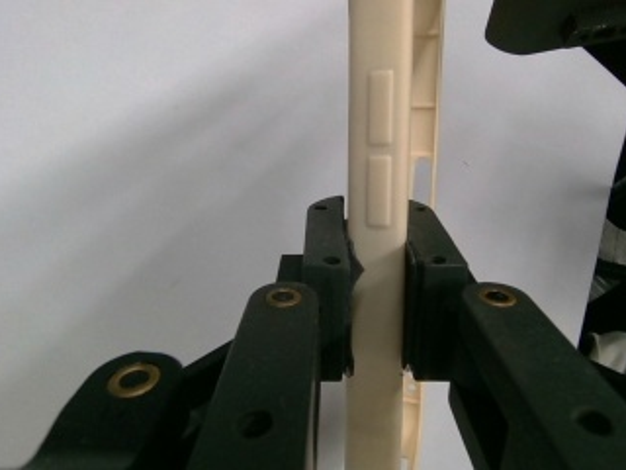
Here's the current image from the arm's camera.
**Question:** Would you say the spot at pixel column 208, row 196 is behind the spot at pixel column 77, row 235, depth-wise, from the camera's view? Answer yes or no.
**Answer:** yes

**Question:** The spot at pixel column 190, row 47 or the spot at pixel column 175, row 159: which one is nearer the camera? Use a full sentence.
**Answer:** For the spot at pixel column 190, row 47 versus the spot at pixel column 175, row 159, closer to the camera is the spot at pixel column 175, row 159.

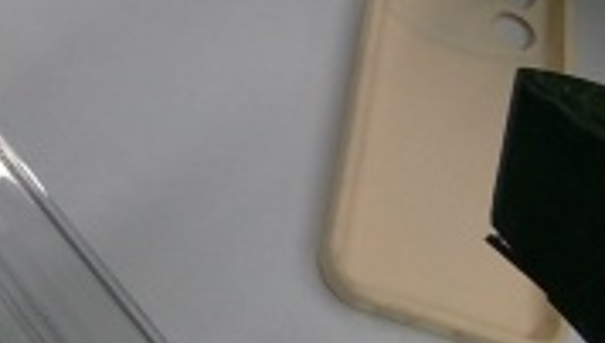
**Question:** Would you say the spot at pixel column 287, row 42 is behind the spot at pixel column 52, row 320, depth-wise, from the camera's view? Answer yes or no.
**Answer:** yes

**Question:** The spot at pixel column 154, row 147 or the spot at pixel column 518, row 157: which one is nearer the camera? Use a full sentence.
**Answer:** For the spot at pixel column 154, row 147 versus the spot at pixel column 518, row 157, closer to the camera is the spot at pixel column 518, row 157.

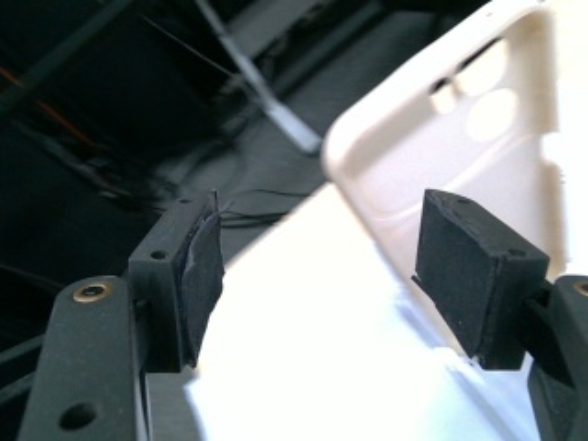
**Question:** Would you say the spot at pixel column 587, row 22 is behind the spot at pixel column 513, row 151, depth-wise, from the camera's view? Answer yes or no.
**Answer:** yes

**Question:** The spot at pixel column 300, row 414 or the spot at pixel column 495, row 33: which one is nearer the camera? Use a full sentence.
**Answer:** For the spot at pixel column 300, row 414 versus the spot at pixel column 495, row 33, closer to the camera is the spot at pixel column 495, row 33.

